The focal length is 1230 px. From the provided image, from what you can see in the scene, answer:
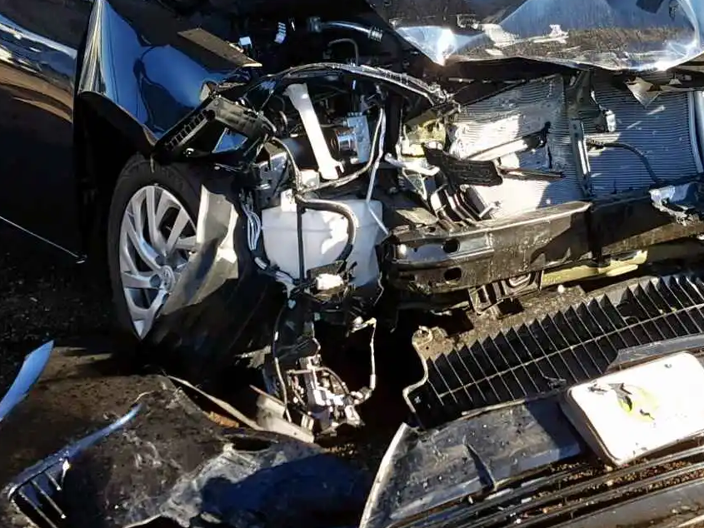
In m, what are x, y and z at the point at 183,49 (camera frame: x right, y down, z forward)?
(-0.46, -0.58, 3.34)

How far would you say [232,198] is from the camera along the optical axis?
3.16 metres

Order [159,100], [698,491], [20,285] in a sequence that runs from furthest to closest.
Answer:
[20,285] > [159,100] > [698,491]

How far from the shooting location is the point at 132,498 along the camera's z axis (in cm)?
287

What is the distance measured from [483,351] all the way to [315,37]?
969 millimetres

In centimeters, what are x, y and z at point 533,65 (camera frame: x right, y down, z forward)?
(50, -54, 335)

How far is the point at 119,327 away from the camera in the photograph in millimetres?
3762

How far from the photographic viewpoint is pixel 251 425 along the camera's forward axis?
318 cm

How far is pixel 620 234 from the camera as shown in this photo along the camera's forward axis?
3.27 m

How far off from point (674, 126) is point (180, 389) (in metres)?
1.62

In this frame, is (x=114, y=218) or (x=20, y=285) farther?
(x=20, y=285)

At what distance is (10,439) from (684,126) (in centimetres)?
207

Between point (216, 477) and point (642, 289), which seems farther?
point (642, 289)

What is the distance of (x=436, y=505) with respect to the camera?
279cm

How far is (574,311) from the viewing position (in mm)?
3470

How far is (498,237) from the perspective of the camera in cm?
305

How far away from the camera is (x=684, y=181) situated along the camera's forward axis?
134 inches

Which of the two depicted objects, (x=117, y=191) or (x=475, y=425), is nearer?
(x=475, y=425)

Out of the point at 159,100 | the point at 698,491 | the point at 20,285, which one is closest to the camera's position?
the point at 698,491

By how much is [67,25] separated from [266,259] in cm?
122

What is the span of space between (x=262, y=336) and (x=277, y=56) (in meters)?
0.75

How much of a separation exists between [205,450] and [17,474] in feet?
1.44

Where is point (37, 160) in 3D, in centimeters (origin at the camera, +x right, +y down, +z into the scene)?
(-103, -34, 405)
